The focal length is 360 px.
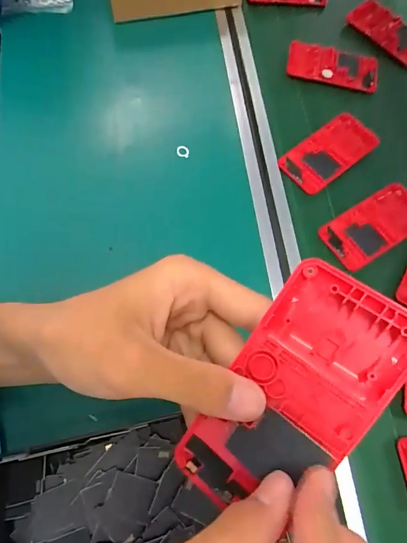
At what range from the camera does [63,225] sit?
0.85 metres

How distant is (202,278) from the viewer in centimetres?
18.0

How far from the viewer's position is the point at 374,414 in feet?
0.47

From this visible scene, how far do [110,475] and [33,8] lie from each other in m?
0.63

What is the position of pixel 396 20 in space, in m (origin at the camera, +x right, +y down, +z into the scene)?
(0.280, -0.362, 0.566)

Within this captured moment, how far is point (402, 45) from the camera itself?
1.830ft

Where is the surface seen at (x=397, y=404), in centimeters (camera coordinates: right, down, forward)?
(18.9, 13.0, 34.5)

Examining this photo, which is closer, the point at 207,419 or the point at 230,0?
the point at 207,419

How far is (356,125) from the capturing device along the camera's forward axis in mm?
481

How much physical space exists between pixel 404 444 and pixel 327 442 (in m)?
0.23

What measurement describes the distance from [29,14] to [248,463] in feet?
2.15

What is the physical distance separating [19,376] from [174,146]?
594mm

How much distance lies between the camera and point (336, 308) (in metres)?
0.16

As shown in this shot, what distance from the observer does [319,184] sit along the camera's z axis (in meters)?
0.44

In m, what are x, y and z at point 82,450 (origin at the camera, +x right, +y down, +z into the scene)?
(-0.099, 0.146, 0.278)

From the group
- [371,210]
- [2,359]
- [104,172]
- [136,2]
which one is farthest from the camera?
[104,172]

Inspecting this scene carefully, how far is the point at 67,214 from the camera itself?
84.4 cm

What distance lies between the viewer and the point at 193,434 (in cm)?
17.4

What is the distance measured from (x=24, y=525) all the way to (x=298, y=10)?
2.364ft

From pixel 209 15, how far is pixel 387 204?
1.257ft

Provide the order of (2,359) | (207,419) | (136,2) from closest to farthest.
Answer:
1. (207,419)
2. (2,359)
3. (136,2)

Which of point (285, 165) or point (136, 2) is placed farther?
point (136, 2)

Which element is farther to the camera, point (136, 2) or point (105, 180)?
point (105, 180)
